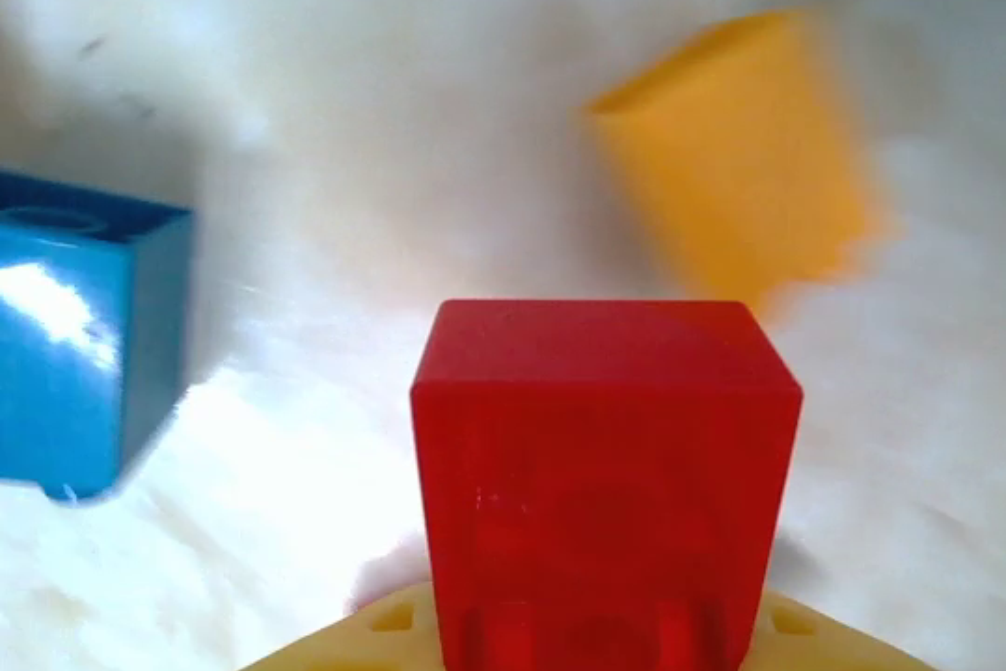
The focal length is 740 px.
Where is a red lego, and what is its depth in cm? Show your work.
Location: (606, 442)
Endpoints: (433, 553), (768, 553)
Span in the image = 768 − 433 = 335 px
Real span ≈ 3.1 cm
Depth = focal length × real span / span in the image = 740 × 3.1 / 335 = 6.8 cm
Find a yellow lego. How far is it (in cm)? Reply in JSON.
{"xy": [731, 140], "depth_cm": 10.8}
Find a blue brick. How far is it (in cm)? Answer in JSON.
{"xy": [94, 261], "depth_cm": 9.8}
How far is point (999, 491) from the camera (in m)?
0.184
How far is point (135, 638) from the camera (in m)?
0.152
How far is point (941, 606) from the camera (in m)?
0.195
